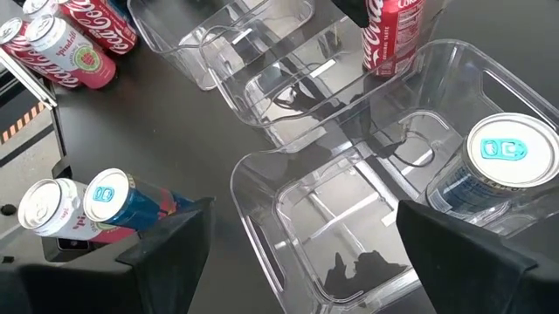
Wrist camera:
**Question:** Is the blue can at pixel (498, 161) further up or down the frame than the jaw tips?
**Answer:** Up.

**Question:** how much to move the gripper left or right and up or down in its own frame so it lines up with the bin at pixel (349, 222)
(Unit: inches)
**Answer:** 2.7 inches right, 5.0 inches down.

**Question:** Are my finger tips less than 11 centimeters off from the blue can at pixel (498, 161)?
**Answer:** Nope.

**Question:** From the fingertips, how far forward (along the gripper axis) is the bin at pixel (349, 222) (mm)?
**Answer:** 184 millimeters.

